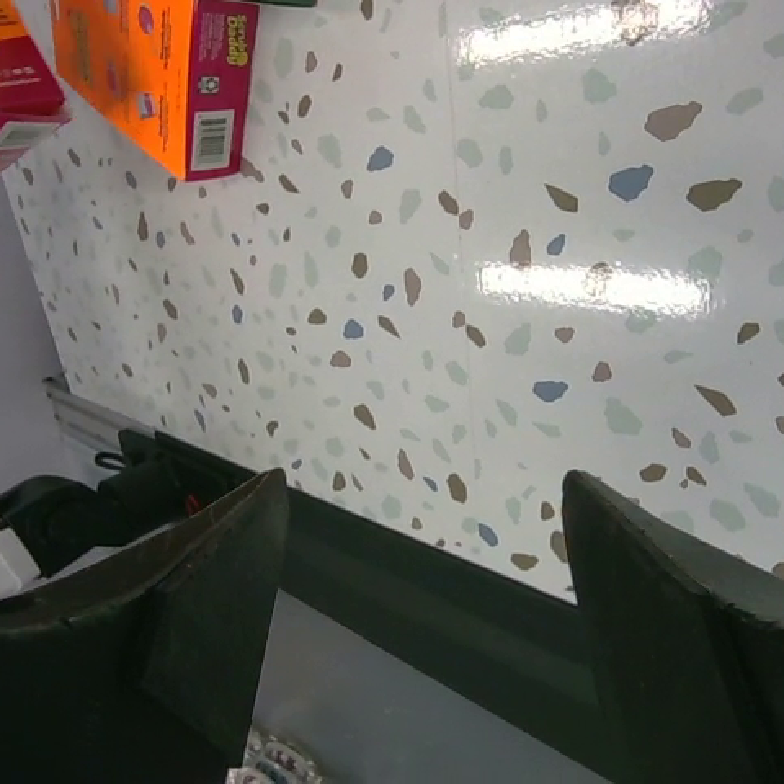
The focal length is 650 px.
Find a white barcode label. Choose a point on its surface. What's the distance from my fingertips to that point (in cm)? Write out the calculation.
Where the fingertips would meet: at (423, 479), depth ≈ 14.9 cm
White barcode label: at (211, 131), depth ≈ 37.0 cm
Ahead = object depth − fingertip depth = 37.0 − 14.9 = 22.1 cm
Right of the fingertips ≈ -12.5 cm
Down from the fingertips ≈ -17.5 cm
Distance = √(ahead² + right² + down²) = √(22.1² + (-12.5)² + (-17.5)²) = 30.8 cm
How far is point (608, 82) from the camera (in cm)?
24.4
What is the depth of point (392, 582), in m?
0.45
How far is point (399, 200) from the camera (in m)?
0.33
